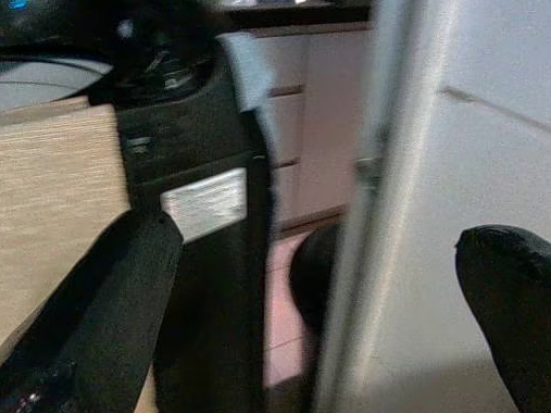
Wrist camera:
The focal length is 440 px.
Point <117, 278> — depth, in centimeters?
7.2 centimeters
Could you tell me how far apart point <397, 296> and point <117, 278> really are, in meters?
0.299 meters
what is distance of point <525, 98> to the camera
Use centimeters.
21.0 centimeters
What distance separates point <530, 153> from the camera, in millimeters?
215 millimeters
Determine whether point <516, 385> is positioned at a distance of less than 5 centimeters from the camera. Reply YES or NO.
NO
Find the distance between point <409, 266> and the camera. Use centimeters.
31.9 centimeters
